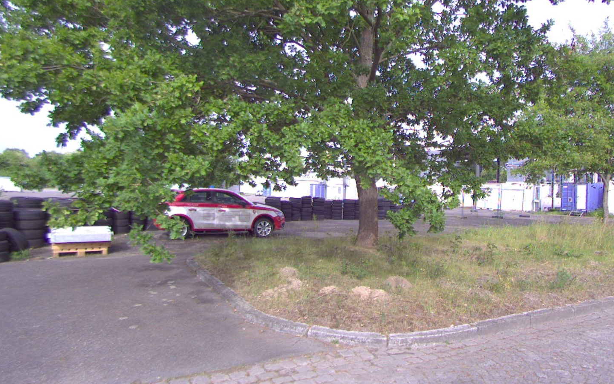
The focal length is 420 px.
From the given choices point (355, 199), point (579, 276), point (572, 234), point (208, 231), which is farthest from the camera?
point (208, 231)

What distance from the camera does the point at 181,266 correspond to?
803cm

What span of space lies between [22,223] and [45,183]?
19.9 ft

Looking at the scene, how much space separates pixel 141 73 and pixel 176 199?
322 inches

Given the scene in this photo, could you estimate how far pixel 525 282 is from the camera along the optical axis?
6.04 m

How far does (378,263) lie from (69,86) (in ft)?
16.1

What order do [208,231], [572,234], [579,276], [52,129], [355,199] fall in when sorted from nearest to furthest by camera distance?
[52,129] < [579,276] < [355,199] < [572,234] < [208,231]

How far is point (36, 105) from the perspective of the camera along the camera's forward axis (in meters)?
5.73

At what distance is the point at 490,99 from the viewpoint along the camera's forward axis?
22.0 feet

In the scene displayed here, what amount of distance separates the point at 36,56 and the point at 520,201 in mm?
43486

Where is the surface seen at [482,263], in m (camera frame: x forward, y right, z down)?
(7.33, 3.19, 1.25)

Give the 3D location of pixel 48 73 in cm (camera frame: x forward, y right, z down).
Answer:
(504, -285, -126)

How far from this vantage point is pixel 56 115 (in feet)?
18.4

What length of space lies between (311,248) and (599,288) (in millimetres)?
4961

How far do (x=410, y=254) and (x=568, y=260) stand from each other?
10.00ft

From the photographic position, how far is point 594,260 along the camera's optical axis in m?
7.77

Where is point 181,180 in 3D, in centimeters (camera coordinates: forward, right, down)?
(466, -132, -11)

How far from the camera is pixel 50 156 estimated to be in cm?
520

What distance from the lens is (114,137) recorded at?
3703 mm

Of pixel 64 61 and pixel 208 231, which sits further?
pixel 208 231

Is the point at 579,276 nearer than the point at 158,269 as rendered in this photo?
Yes

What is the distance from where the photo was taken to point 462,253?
8.63 m

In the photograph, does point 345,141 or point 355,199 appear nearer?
point 345,141
